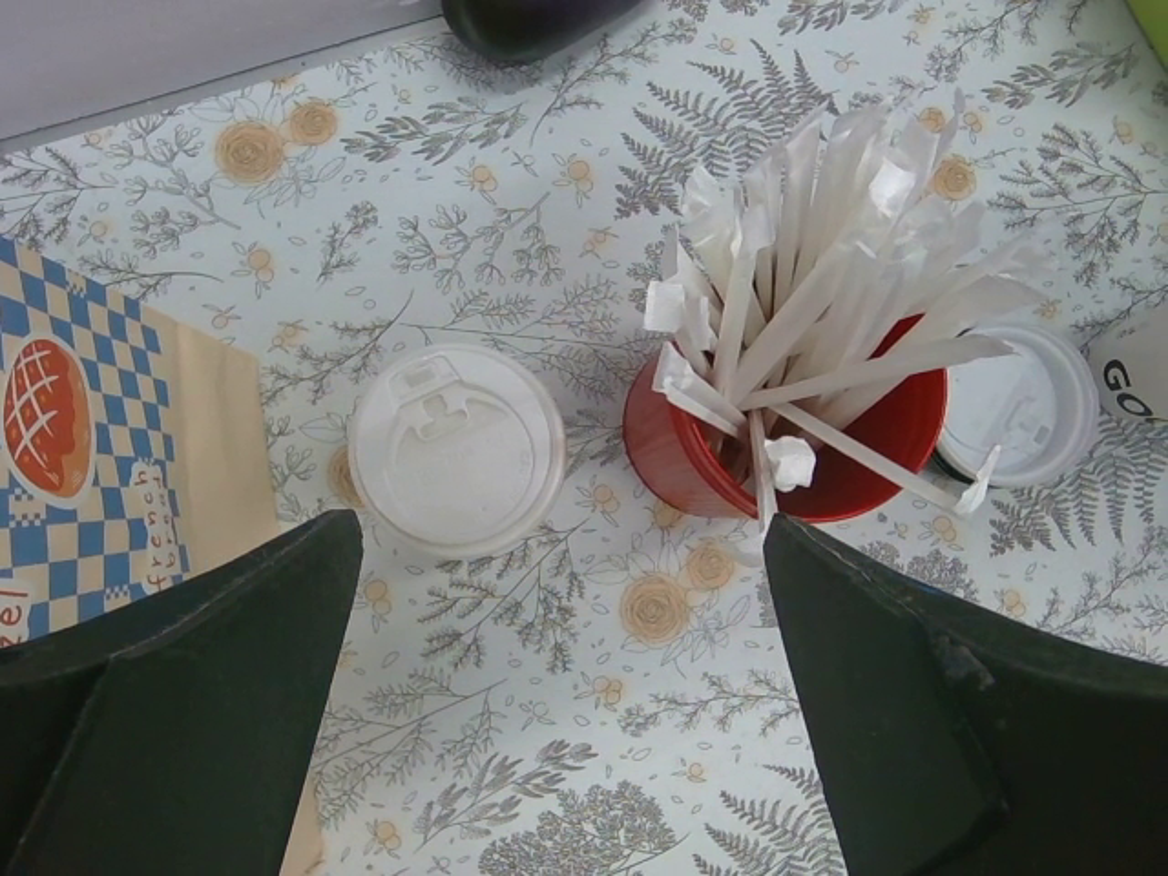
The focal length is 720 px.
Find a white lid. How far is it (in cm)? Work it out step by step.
Position in the image: (457, 437)
Edges: (383, 374), (534, 525)
Apparent span = √((534 - 383)² + (525 - 374)²) = 214 px
Actual span ≈ 8.5 cm
Depth = focal length × actual span / apparent span = 720 × 8.5 / 214 = 28.6 cm
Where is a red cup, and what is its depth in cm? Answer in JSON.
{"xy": [853, 493], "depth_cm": 28.2}
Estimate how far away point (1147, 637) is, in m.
0.422
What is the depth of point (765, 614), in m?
0.412
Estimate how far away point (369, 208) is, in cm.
42.0
